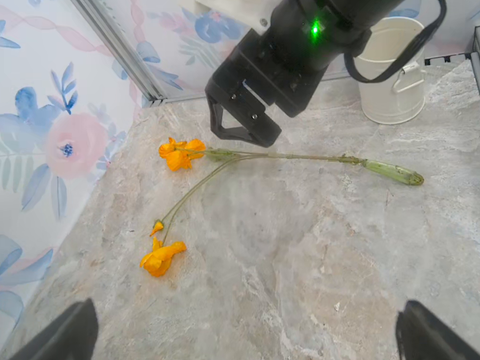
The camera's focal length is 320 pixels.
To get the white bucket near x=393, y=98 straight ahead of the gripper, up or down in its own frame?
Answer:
down
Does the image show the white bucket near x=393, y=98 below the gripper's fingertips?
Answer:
no
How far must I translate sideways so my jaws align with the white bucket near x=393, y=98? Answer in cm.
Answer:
right by 21.5 cm
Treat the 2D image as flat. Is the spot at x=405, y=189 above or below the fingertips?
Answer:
above
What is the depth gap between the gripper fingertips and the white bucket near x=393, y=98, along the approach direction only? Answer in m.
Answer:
0.362 m
